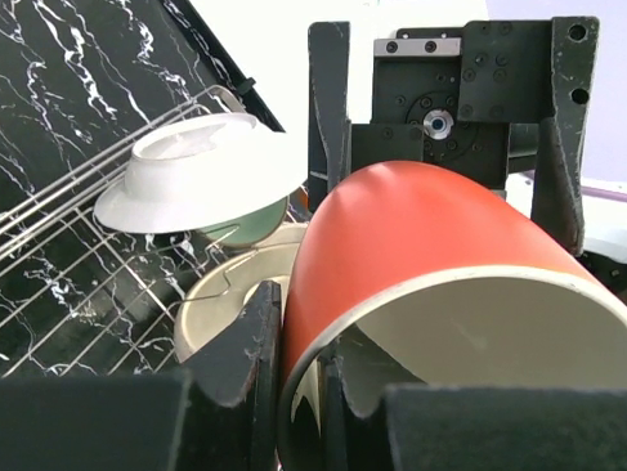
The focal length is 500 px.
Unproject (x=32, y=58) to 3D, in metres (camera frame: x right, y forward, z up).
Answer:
(-0.289, 0.507, 0.182)

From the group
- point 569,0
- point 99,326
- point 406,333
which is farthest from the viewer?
point 569,0

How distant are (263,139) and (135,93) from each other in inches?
10.10

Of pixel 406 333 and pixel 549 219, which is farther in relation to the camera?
pixel 549 219

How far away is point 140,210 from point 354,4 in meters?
0.545

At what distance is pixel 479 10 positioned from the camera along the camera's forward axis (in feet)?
0.873

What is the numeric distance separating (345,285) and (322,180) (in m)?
0.156

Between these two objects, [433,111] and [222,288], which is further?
[222,288]

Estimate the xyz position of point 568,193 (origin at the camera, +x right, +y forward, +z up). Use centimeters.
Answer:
(10.1, 19.9, 1.7)

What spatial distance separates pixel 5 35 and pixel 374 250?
1.779 feet

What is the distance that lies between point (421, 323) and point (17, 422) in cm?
14.3

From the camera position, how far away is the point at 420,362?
0.160 metres

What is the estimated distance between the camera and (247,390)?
0.070 m

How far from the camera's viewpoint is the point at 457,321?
15.7cm

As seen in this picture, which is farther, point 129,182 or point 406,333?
point 129,182

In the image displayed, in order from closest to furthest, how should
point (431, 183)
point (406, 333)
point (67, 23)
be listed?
1. point (431, 183)
2. point (406, 333)
3. point (67, 23)

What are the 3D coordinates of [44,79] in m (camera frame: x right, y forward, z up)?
(-0.278, 0.509, 0.161)

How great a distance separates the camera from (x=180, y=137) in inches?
17.68

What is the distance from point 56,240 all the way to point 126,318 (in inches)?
3.86

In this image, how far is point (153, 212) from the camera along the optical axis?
0.392m

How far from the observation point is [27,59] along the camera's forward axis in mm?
503

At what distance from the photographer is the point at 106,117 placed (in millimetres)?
551

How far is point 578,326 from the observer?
0.118 meters
